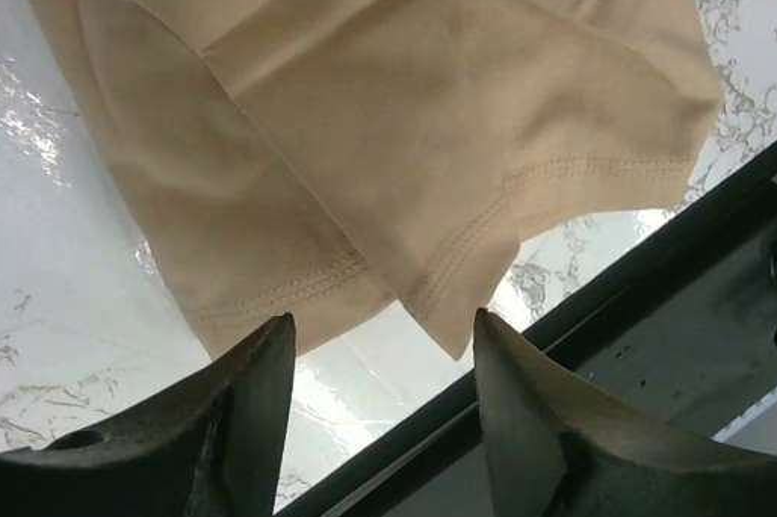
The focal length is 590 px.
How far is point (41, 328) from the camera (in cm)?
17.7
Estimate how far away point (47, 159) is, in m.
0.158
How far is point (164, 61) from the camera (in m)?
0.140
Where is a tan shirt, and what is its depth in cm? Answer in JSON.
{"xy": [346, 91], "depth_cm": 15.1}
